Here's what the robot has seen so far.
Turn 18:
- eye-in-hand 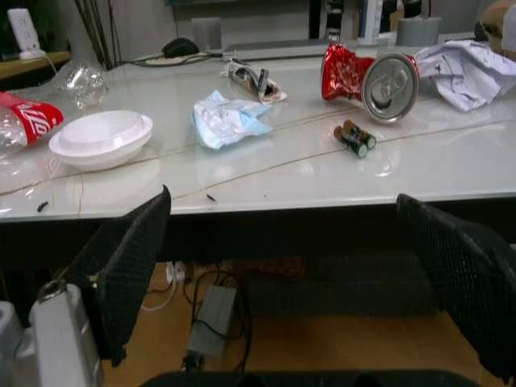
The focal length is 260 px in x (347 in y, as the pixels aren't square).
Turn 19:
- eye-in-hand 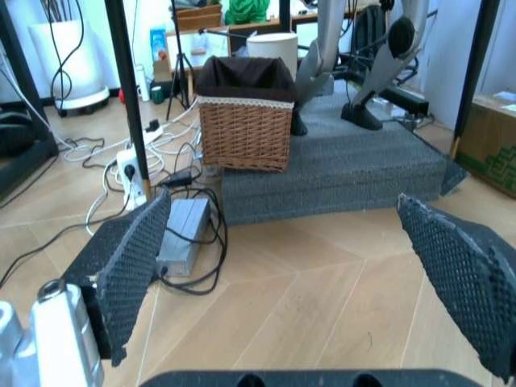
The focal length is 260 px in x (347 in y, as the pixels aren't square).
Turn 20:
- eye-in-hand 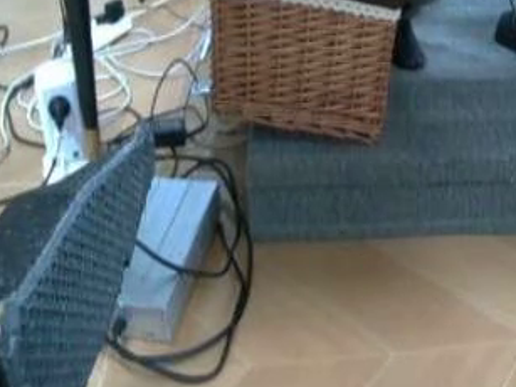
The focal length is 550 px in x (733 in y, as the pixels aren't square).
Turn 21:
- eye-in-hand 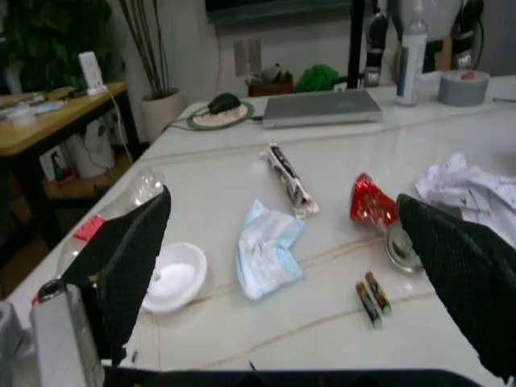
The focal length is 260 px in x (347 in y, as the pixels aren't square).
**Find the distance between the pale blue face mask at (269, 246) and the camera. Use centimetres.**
approximately 36.1 cm

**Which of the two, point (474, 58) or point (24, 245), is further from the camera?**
point (24, 245)

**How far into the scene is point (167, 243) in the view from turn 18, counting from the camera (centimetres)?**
approximately 20.0 cm

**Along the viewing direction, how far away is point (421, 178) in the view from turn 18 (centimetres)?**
approximately 20.0 cm

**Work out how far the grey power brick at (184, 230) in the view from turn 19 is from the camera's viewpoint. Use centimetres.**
approximately 81.8 cm

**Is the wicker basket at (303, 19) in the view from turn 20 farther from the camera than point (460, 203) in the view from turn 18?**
yes

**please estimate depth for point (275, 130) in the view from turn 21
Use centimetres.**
approximately 68.7 cm

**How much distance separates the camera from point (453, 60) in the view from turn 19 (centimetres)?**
approximately 133.7 cm

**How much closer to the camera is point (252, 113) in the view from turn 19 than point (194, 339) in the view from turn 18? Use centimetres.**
15.1 cm

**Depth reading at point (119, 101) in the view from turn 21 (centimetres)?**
approximately 156.0 cm

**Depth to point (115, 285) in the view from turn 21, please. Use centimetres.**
approximately 7.5 cm

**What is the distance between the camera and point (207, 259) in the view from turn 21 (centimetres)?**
approximately 37.2 cm

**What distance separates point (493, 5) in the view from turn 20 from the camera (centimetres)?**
approximately 134.9 cm

